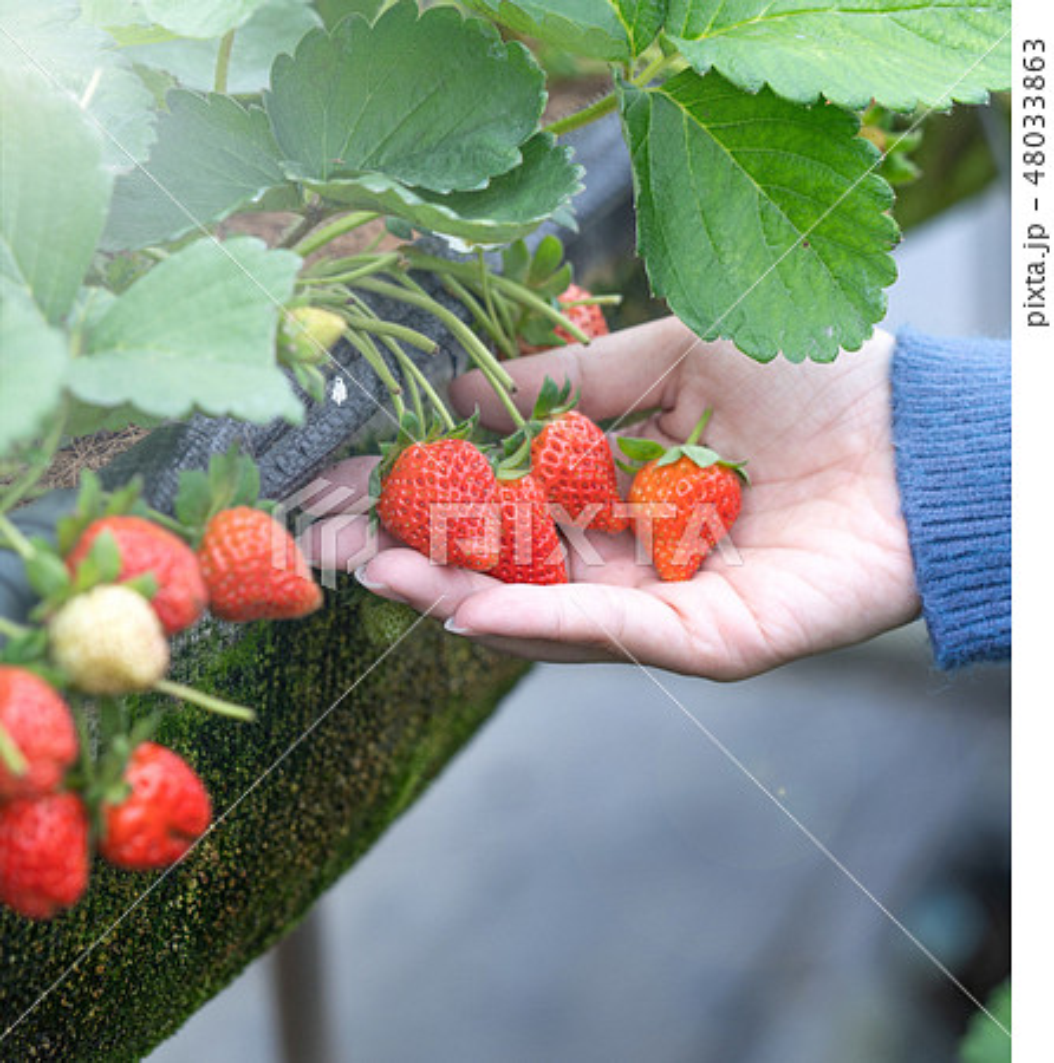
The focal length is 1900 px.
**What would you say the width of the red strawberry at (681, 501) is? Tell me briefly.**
About 3.3 cm, judging by the image.

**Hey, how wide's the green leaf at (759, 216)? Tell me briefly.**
About 6.9 cm, judging by the image.

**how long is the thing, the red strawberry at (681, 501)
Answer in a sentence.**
I'd put the red strawberry at (681, 501) at 5.0 cm.

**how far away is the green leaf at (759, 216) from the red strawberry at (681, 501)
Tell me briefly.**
8.9 cm or so.

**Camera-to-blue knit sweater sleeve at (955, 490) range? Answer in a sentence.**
It's about 59.9 cm away.

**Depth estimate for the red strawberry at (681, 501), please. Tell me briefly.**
Roughly 55.4 cm from the viewpoint.

